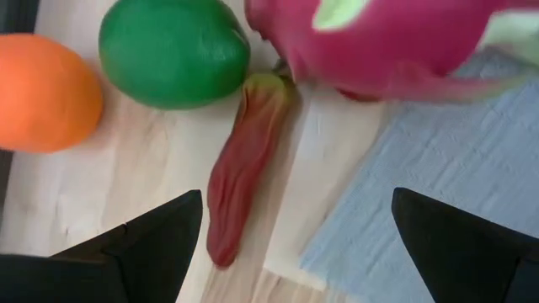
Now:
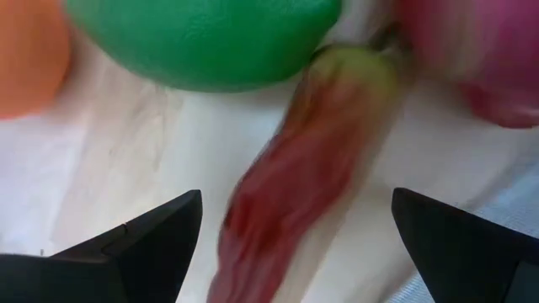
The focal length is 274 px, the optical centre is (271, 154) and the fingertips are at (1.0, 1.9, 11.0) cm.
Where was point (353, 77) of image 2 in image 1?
[265, 88]
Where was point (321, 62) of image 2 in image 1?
[246, 83]
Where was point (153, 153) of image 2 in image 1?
[161, 157]
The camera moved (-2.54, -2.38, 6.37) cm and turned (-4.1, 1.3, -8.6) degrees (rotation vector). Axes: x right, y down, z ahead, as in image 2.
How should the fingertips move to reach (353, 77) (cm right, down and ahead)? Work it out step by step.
In image 1: (265, 88)
Lens distortion: small
Corrected for the turn = (265, 88) rotated by (4.1, -1.3, 8.6) degrees = (270, 66)
Parallax in x = 270 - 353 = -83 px
Pixels from centre = 270 - 271 = -1 px
Depth = (focal length · move right - pixels from centre · move ahead) / parallax = (274 · (-2.54) - (-1) · 6.37) / (-83) = (-695.96 - (-6.37)) / (-83) = -689.59 / (-83) = 8.3 cm
Right of the camera = (x - centre x) · depth / focal length = (353 - 271) · 8.3 / 274 = 2.5 cm
Down from the camera = (y - centre y) · depth / focal length = (77 - 154) · 8.3 / 274 = -2.3 cm
From the fingertips = (right, down, depth) - fingertips = (2.5, -2.3, 8.3) - (1.0, 1.9, 11.0) = (1.5, -4.2, -2.7) cm
Between the fingers? no
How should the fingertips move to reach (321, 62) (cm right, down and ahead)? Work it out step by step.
In image 1: (246, 83)
Lens distortion: small
Corrected for the turn = (246, 83) rotated by (4.1, -1.3, 8.6) degrees = (252, 58)
Parallax in x = 252 - 321 = -69 px
Pixels from centre = 252 - 271 = -19 px
Depth = (focal length · move right - pixels from centre · move ahead) / parallax = (274 · (-2.54) - (-19) · 6.37) / (-69) = (-695.96 - (-121.03)) / (-69) = -574.93 / (-69) = 8.3 cm
Right of the camera = (x - centre x) · depth / focal length = (321 - 271) · 8.3 / 274 = 1.5 cm
Down from the camera = (y - centre y) · depth / focal length = (62 - 154) · 8.3 / 274 = -2.8 cm
From the fingertips = (right, down, depth) - fingertips = (1.5, -2.8, 8.3) - (1.0, 1.9, 11.0) = (0.5, -4.7, -2.7) cm
Between the fingers? no
